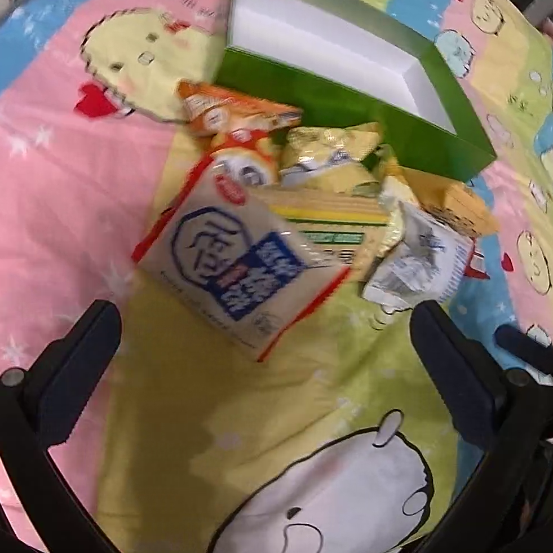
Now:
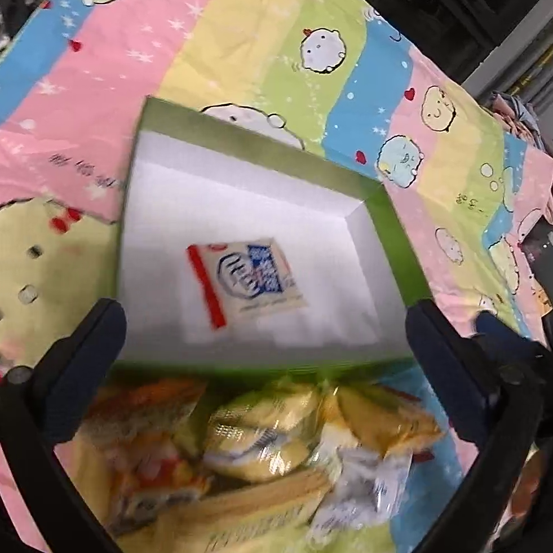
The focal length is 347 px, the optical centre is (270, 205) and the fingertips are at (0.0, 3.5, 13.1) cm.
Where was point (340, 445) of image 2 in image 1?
[401, 198]
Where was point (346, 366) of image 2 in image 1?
[409, 126]
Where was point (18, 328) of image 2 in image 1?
[135, 75]
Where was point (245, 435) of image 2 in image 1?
[320, 150]
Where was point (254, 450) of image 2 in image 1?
[327, 166]
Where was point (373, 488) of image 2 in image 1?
[431, 244]
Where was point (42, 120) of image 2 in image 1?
out of view
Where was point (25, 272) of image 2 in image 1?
[143, 46]
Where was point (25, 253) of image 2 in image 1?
[143, 37]
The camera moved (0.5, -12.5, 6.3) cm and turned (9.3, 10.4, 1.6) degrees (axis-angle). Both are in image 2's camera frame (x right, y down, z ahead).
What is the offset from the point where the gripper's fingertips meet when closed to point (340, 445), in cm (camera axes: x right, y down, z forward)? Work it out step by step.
Same point in image 1: (401, 198)
Lens distortion: too large to triangulate
Estimated depth ≈ 18.3 cm
Right of the camera ≈ 4.6 cm
Down from the camera ≈ 15.7 cm
Offset = (right, down, depth) - fingertips = (4.6, 15.7, 18.3) - (0.0, 3.5, 13.1) = (4.6, 12.2, 5.2) cm
Between the fingers? no
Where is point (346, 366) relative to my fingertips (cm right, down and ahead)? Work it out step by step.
Same point in image 1: (409, 126)
Lens distortion: too large to triangulate
Estimated depth ≈ 18.9 cm
Right of the camera ≈ 4.6 cm
Down from the camera ≈ 9.7 cm
Offset = (right, down, depth) - fingertips = (4.6, 9.7, 18.9) - (0.0, 3.5, 13.1) = (4.6, 6.2, 5.8) cm
Between the fingers? no
